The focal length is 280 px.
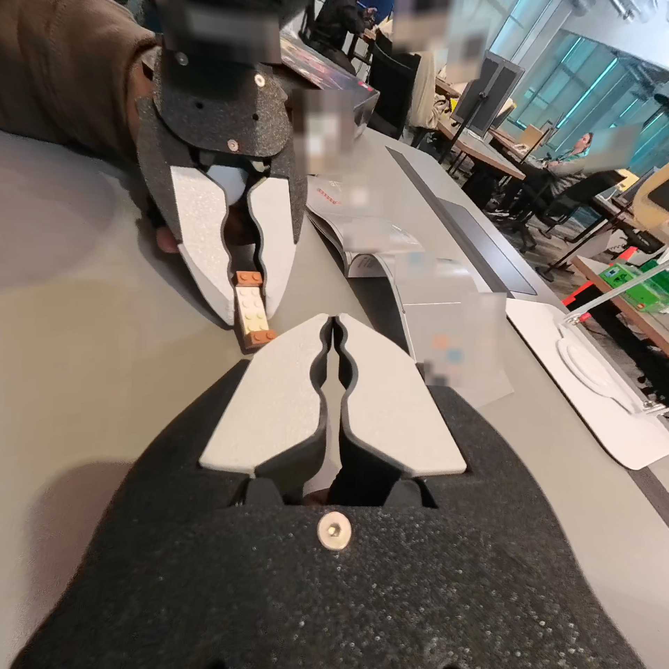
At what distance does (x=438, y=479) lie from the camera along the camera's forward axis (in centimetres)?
6.3

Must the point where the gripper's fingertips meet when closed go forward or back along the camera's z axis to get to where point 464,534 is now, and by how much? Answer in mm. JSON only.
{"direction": "back", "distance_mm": 95}

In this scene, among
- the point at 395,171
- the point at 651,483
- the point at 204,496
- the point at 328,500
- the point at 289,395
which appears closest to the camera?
the point at 204,496

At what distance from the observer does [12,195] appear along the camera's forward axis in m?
0.19

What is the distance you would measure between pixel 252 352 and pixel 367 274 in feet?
0.51

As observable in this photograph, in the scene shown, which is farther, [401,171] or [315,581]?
[401,171]

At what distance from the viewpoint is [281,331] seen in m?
0.21

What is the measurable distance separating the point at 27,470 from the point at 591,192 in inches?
170.84

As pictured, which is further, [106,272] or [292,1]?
[106,272]

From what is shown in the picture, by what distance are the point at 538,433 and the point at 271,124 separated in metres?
0.33

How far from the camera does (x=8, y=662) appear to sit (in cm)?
8.8

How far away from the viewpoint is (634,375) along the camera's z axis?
8.010ft

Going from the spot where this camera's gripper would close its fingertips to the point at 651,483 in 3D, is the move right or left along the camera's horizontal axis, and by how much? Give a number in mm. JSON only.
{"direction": "right", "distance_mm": 317}

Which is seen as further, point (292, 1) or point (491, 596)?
point (292, 1)

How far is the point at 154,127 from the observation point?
0.478 ft

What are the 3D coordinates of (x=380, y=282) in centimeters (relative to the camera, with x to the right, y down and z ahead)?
(4.9, -5.5, 30.1)

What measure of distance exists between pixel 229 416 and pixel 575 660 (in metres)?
0.07

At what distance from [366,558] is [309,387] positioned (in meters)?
0.05

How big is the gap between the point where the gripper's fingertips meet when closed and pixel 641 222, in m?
0.45

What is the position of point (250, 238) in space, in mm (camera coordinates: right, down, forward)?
(-64, -72, 212)

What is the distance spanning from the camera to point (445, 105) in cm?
243.9

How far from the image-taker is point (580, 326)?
0.46 metres

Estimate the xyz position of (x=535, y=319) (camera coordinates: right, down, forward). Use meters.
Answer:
(0.282, -0.021, 0.394)

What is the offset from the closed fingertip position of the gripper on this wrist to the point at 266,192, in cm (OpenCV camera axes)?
(-4.3, -8.1, 3.2)

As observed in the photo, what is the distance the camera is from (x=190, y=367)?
0.17 metres

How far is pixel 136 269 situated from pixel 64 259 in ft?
0.12

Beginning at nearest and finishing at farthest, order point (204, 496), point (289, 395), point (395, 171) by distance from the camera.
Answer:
point (204, 496) < point (289, 395) < point (395, 171)
